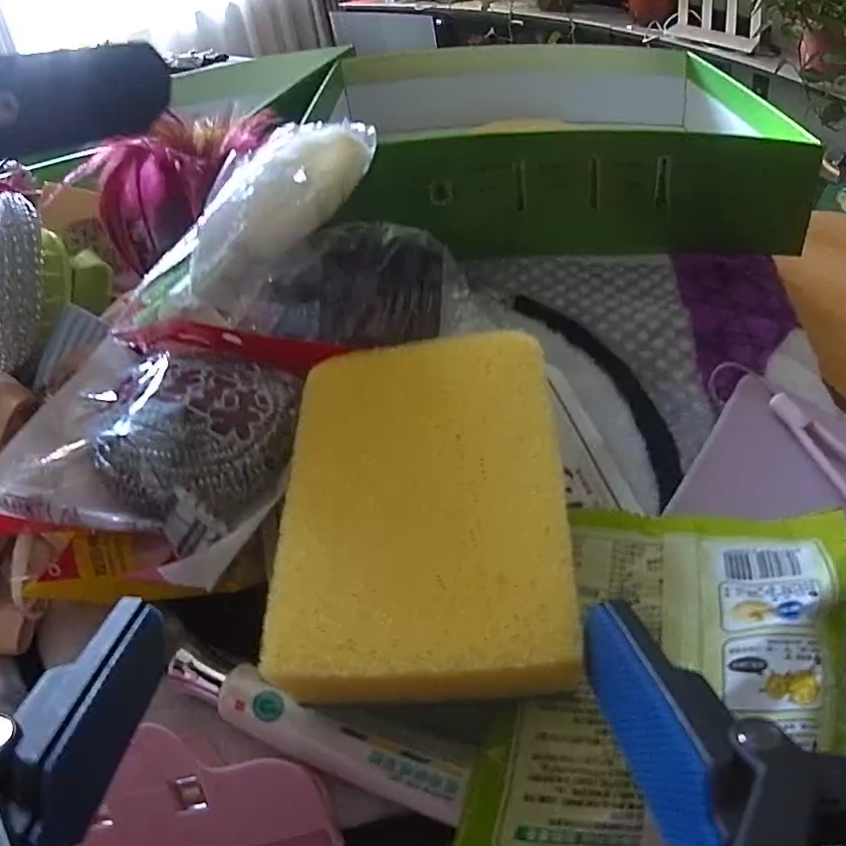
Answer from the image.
**Question:** From the camera's angle, does the yellow sponge head right if it's pushed at the pink clip?
**Answer:** no

**Question:** To widen the gap between the yellow sponge and the pink clip by nudging only the pink clip, which side of the pink clip do you touch, left or right, in the camera's view?
**Answer:** right

